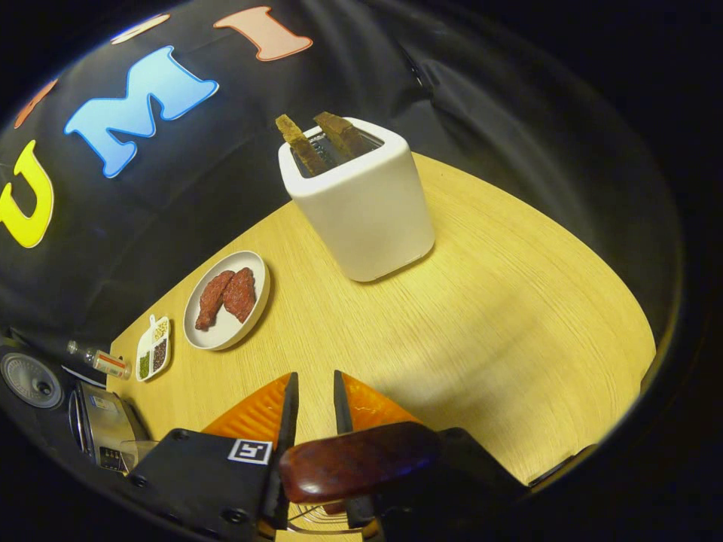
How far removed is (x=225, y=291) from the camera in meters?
0.366

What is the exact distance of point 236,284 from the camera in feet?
1.208

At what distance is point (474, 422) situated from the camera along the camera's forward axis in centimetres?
16.0

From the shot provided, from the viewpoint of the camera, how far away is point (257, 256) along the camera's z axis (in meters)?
0.372

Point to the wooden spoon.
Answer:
(360, 459)

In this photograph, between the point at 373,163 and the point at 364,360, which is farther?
the point at 364,360

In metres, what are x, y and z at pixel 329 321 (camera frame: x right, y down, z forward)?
(-0.037, 0.069, 0.284)

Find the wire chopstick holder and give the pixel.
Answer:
(315, 518)

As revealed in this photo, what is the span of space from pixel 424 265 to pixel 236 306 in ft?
0.918

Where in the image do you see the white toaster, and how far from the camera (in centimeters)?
[356, 199], 19.4 centimeters

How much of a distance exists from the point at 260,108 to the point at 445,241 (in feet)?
1.744

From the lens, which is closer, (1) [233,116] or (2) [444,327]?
(2) [444,327]

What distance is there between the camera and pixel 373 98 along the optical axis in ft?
1.736

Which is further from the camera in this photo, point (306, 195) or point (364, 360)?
point (364, 360)

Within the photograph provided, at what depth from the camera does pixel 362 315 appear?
27.4cm

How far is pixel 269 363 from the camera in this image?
272 millimetres

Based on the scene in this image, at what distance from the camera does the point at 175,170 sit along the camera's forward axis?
391 millimetres

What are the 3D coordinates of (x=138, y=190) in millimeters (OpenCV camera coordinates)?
(-509, -229, 356)

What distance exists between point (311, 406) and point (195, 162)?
592mm

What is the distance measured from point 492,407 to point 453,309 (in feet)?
0.402
